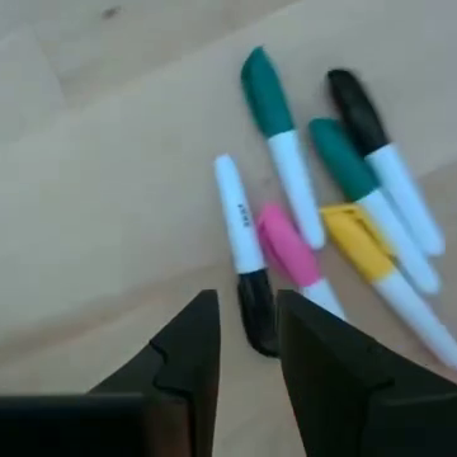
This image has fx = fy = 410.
The real-world width of the teal cap located at (259, 76) is close to 1.6 cm.
The camera sees the pink marker at a depth of 18.9 cm.
From the lens, the teal cap located at (259, 76) is about 18.7 cm away.
At full length, the teal cap located at (259, 76) measures close to 4.0 cm.
The teal cap located at (259, 76) lies at a distance from the pink marker located at (287, 251) of about 8.1 cm.
